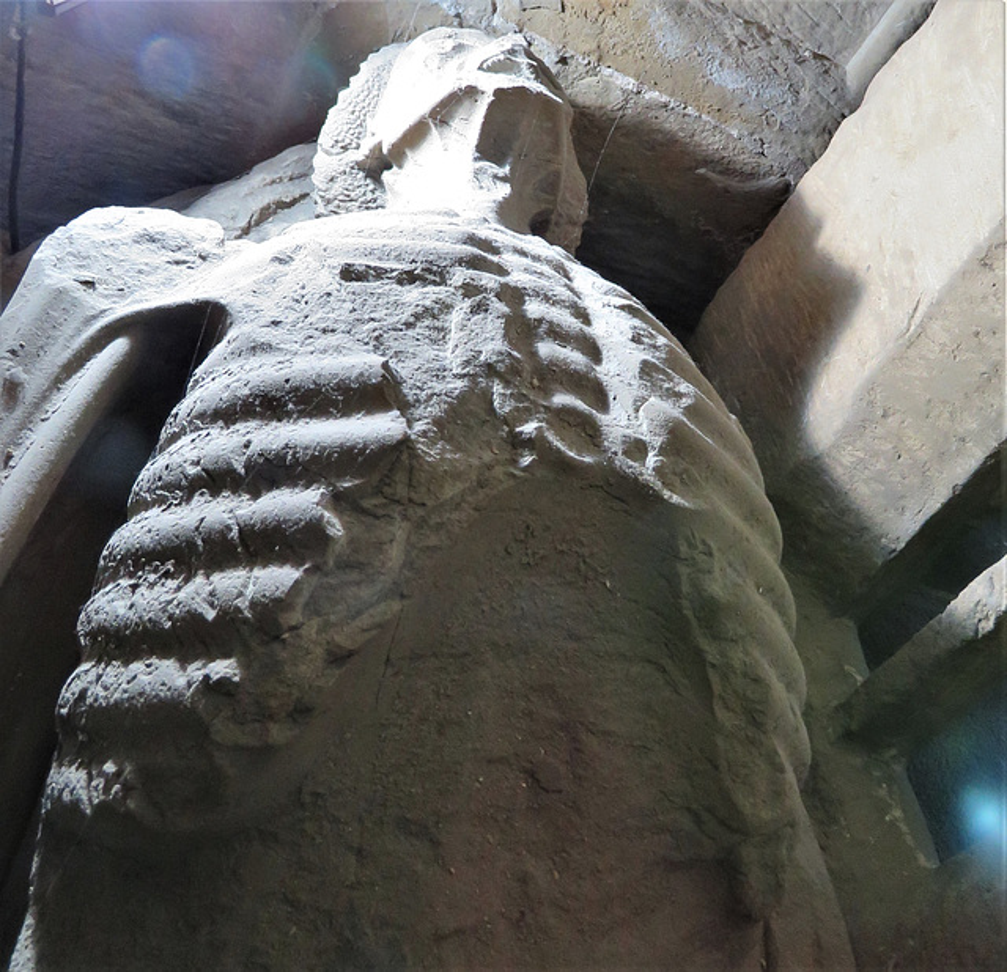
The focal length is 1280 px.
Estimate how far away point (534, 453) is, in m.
0.975
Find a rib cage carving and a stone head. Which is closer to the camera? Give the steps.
Rib cage carving: at (373, 491), depth ~ 92.4 cm
Stone head: at (479, 134), depth ~ 157.1 cm
Comparison: 92.4 < 157.1
Closer to the camera: rib cage carving
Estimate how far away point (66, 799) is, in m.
0.924
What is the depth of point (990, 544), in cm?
136.8
